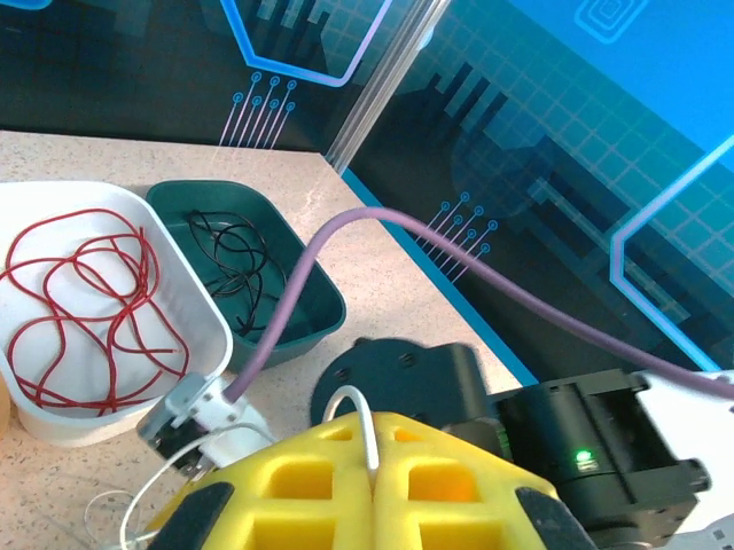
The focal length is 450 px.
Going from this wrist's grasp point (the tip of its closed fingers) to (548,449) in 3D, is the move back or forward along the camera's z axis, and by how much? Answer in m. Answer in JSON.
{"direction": "forward", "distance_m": 0.111}

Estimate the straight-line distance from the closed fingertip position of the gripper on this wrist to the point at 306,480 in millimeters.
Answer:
24

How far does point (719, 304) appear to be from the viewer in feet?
1.982

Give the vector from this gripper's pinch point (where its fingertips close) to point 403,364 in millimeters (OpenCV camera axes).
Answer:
(13, 1, 82)

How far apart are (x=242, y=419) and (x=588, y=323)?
0.644 meters

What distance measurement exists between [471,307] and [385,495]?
0.798m

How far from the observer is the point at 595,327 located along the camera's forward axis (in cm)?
70.7

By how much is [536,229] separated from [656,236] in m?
0.172

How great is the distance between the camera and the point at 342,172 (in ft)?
3.143

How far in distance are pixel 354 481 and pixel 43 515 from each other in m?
0.349

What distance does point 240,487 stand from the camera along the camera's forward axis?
62 millimetres

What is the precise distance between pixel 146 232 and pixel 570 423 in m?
0.421

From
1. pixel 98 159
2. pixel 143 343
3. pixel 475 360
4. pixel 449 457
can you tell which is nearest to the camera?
pixel 449 457

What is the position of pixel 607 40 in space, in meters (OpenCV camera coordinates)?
(0.346, -0.337, 0.636)

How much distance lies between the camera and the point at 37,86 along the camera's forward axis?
0.509 meters

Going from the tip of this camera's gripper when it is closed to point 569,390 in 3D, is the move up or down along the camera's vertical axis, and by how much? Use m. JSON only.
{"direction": "down", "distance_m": 0.023}

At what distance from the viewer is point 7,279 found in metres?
0.392

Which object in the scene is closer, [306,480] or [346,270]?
[306,480]

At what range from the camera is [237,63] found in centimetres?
65.2

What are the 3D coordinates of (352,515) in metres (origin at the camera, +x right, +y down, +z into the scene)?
(-0.002, 0.031, 0.056)

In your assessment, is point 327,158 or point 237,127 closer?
point 237,127

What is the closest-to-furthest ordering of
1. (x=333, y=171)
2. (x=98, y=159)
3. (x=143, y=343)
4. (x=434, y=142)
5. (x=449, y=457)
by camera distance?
(x=449, y=457)
(x=143, y=343)
(x=98, y=159)
(x=434, y=142)
(x=333, y=171)

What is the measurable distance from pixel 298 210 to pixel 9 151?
1.227 ft

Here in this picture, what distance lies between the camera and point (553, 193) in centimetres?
71.5

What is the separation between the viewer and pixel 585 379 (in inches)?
8.78

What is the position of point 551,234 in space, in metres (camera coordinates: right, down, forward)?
(0.301, -0.065, 0.727)
